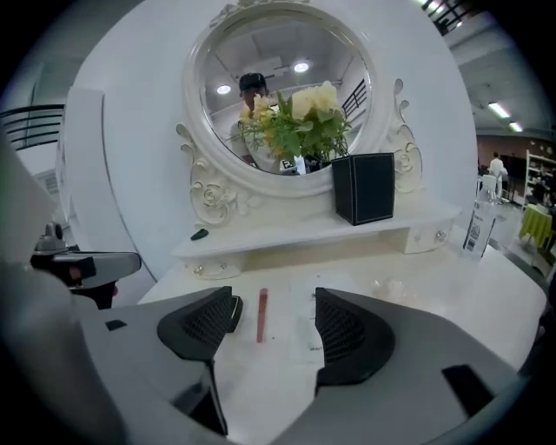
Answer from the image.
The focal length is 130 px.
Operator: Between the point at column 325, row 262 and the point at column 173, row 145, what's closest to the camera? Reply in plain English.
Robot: Closer: the point at column 325, row 262
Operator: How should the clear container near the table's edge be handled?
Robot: Grip it gently and keep it upright.
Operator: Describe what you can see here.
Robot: A gripper reaches over a white dressing table with an ornate round mirror, a black box, a thin reddish stick and a few other small items.
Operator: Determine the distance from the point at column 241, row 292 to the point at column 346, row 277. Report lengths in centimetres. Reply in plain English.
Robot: I'd say 21.0 centimetres.
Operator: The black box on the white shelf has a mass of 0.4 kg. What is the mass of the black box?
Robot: The black box has a mass of 0.4 kg.
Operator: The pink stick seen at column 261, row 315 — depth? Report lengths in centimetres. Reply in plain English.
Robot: The pink stick seen at column 261, row 315 sits about 19.3 centimetres away.
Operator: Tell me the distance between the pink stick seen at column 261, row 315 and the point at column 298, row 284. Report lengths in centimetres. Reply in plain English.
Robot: They're about 8.7 centimetres apart.
